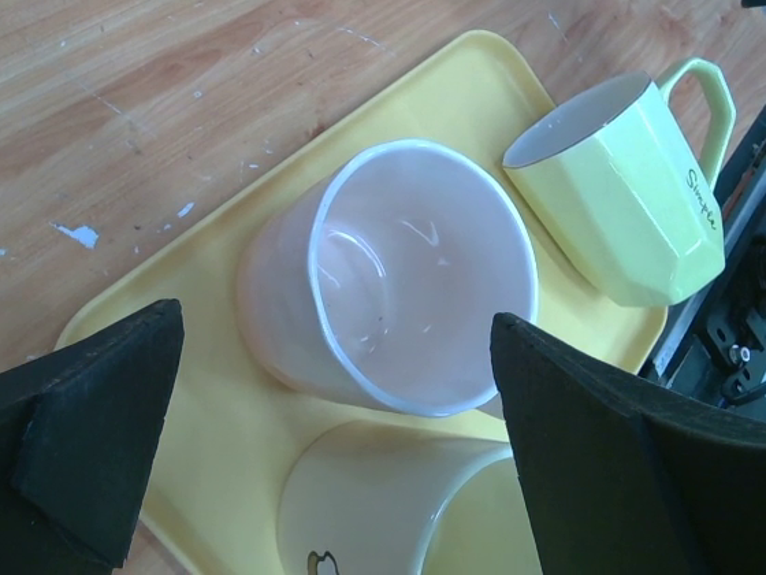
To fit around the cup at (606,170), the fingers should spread 113 millimeters.
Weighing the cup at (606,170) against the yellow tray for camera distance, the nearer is the yellow tray.
